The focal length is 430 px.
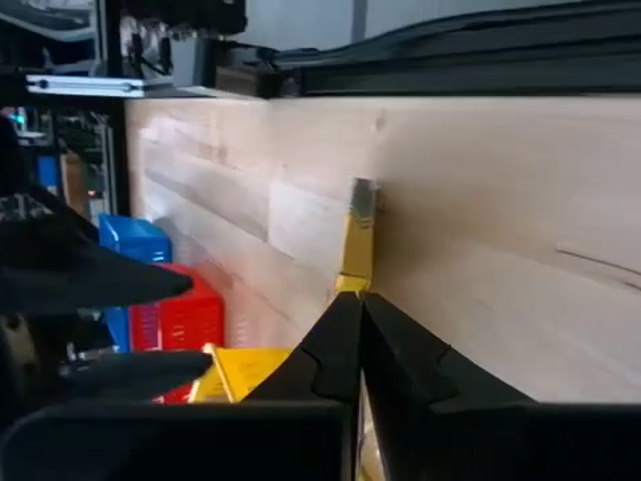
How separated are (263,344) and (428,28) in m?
0.249

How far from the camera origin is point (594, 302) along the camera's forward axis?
131mm

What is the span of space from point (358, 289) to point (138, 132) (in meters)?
0.586

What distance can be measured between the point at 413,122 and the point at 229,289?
0.820 ft

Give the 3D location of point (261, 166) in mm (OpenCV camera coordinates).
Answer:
(-43, -54, 315)

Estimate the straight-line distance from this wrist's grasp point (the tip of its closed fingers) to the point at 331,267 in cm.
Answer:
14.2

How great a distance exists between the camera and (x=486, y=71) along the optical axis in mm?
155

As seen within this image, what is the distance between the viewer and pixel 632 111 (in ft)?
0.389

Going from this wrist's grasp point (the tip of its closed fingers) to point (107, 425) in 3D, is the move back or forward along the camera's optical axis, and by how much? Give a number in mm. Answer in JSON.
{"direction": "back", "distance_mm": 75}

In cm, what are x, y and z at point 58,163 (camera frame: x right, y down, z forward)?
(-104.9, -30.7, 173.3)

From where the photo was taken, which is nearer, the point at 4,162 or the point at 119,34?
the point at 4,162

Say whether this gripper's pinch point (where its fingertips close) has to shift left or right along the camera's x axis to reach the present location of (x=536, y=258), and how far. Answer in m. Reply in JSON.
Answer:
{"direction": "right", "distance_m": 0.062}

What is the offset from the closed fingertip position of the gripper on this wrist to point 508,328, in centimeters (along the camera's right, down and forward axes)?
(5.8, 1.2, 4.8)

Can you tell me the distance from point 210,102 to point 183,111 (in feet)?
0.263

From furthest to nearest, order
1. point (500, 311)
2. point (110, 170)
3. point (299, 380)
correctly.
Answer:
1. point (110, 170)
2. point (500, 311)
3. point (299, 380)

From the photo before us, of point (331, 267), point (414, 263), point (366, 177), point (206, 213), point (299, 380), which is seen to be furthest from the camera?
point (206, 213)

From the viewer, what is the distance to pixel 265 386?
0.208ft

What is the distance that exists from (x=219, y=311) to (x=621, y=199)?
1.050 ft

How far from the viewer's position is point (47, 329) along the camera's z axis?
17.6 centimetres

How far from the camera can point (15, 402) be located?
16.6 cm

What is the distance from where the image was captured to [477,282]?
16.7cm

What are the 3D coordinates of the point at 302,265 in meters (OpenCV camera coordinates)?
(-0.012, 0.016, 0.279)

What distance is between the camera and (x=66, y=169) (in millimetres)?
1663

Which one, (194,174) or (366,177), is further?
(194,174)

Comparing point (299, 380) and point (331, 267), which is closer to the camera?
point (299, 380)

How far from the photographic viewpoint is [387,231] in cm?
20.8
